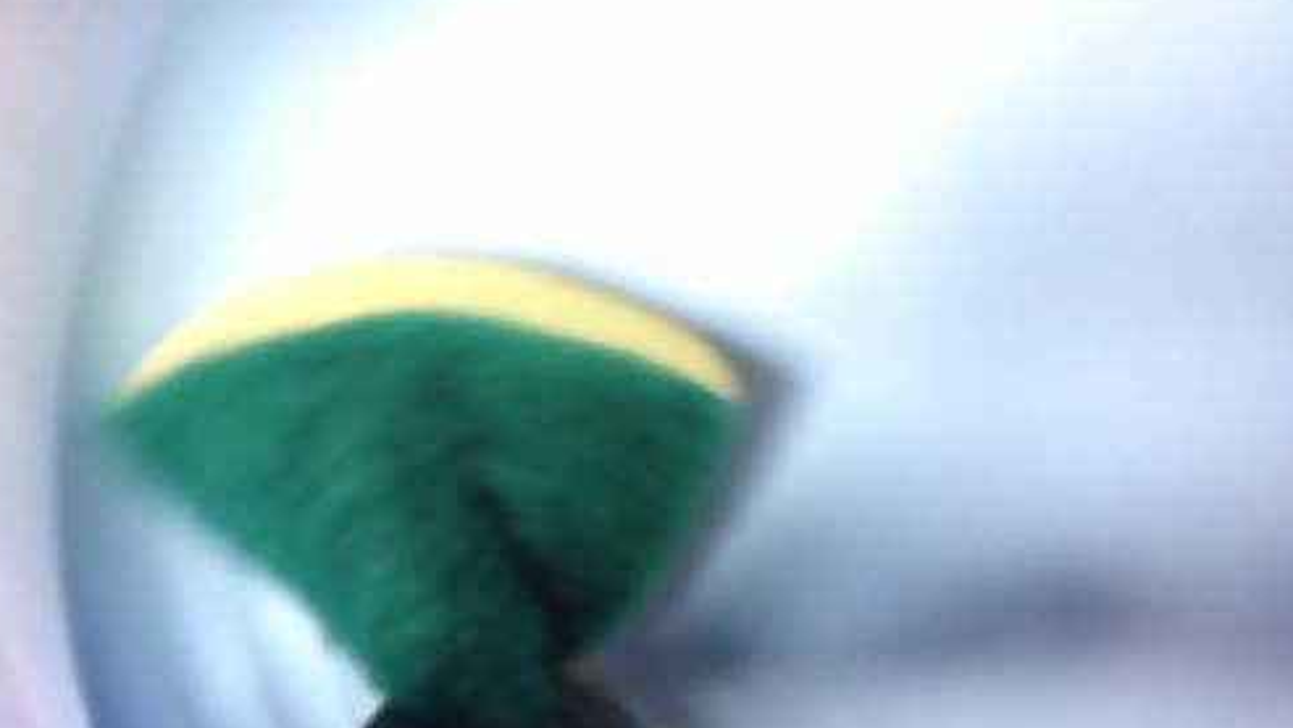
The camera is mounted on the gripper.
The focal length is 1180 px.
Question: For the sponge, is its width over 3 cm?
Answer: yep

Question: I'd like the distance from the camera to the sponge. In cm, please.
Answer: 14.7

